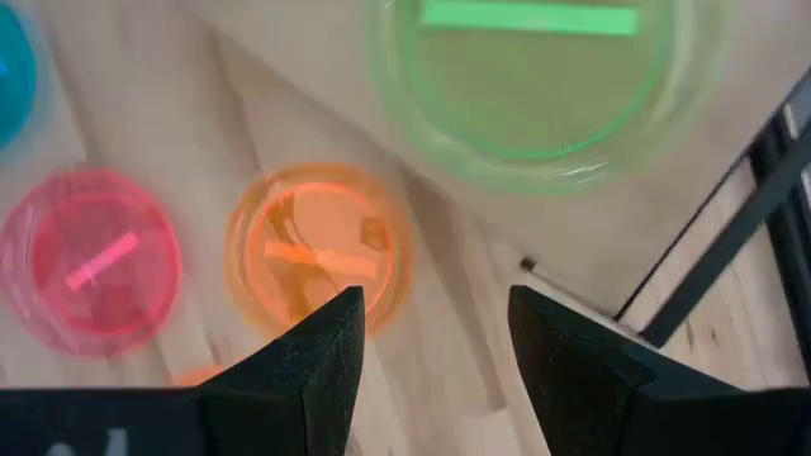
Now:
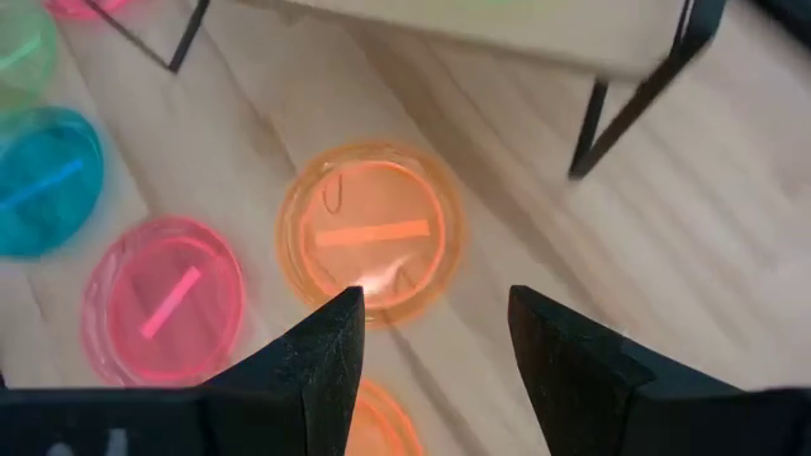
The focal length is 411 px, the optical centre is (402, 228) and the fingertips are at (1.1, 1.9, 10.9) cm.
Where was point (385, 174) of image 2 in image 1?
[350, 204]
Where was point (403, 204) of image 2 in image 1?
[358, 240]
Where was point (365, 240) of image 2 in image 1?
[311, 262]
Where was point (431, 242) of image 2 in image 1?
[374, 285]
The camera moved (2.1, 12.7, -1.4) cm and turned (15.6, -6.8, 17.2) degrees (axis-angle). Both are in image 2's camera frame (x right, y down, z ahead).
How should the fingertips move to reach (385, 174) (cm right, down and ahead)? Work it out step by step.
Same point in image 1: (350, 204)
Lens distortion: small
Corrected for the turn = (350, 204) rotated by (-15.6, 6.8, -17.2) degrees = (410, 325)
Disparity in y = 325 - 174 = 151 px
Pixels from centre = 325 - 228 = 97 px
Depth = (focal length × move down - pixels from centre × move ahead) / disparity = (411 × 12.7 - 97 × (-1.4)) / 151 = (5219.7 - (-135.8)) / 151 = 5355.5 / 151 = 35.5 cm
Right of the camera = (x - centre x) × depth / focal length = (385 - 402) × 35.5 / 411 = -1.5 cm
Down from the camera = (y - centre y) × depth / focal length = (174 - 228) × 35.5 / 411 = -4.7 cm
Offset = (right, down, depth) - fingertips = (-1.5, -4.7, 35.5) - (1.1, 1.9, 10.9) = (-2.6, -6.6, 24.6) cm
Would the fingertips close on that exact spot? no
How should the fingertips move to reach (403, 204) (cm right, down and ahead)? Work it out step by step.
Same point in image 1: (358, 240)
Lens distortion: small
Corrected for the turn = (358, 240) rotated by (-15.6, 6.8, -17.2) degrees = (429, 360)
Disparity in y = 360 - 204 = 156 px
Pixels from centre = 360 - 228 = 132 px
Depth = (focal length × move down - pixels from centre × move ahead) / disparity = (411 × 12.7 - 132 × (-1.4)) / 156 = (5219.7 - (-184.8)) / 156 = 5404.5 / 156 = 34.6 cm
Right of the camera = (x - centre x) × depth / focal length = (403 - 402) × 34.6 / 411 = 0.1 cm
Down from the camera = (y - centre y) × depth / focal length = (204 - 228) × 34.6 / 411 = -2.0 cm
Offset = (right, down, depth) - fingertips = (0.1, -2.0, 34.6) - (1.1, 1.9, 10.9) = (-1.0, -3.9, 23.7) cm
Would the fingertips close on that exact spot? no
